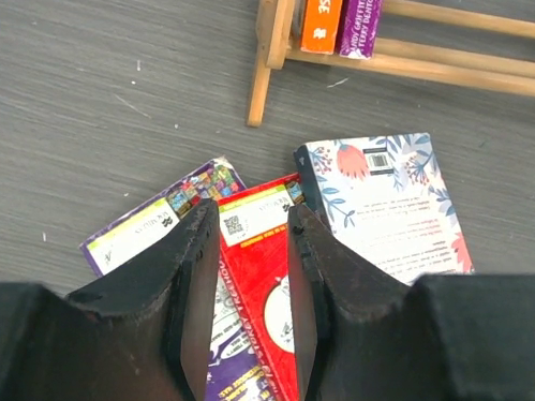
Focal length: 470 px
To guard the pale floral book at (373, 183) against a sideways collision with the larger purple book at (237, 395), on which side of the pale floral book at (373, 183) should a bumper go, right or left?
left
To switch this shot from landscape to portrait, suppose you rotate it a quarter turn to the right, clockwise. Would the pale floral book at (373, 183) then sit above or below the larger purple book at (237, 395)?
below
